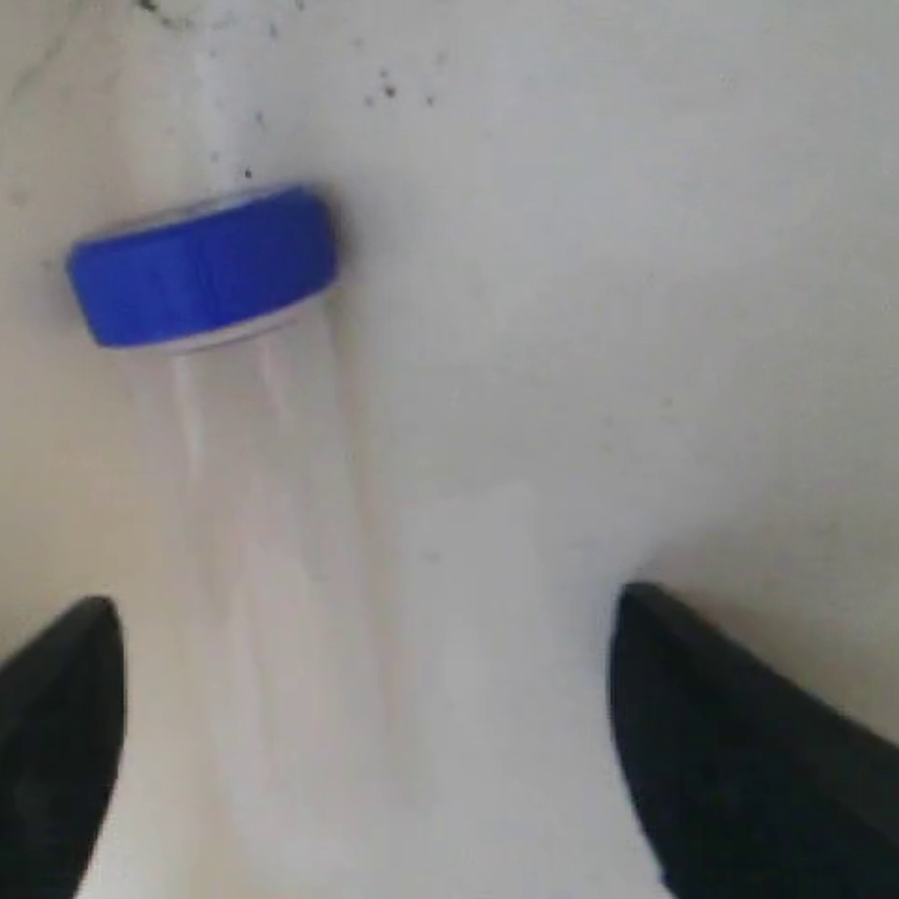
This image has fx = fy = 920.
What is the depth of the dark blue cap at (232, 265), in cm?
10.7
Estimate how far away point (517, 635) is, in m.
0.13
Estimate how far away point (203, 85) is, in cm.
12.2
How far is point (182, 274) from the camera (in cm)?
10.1
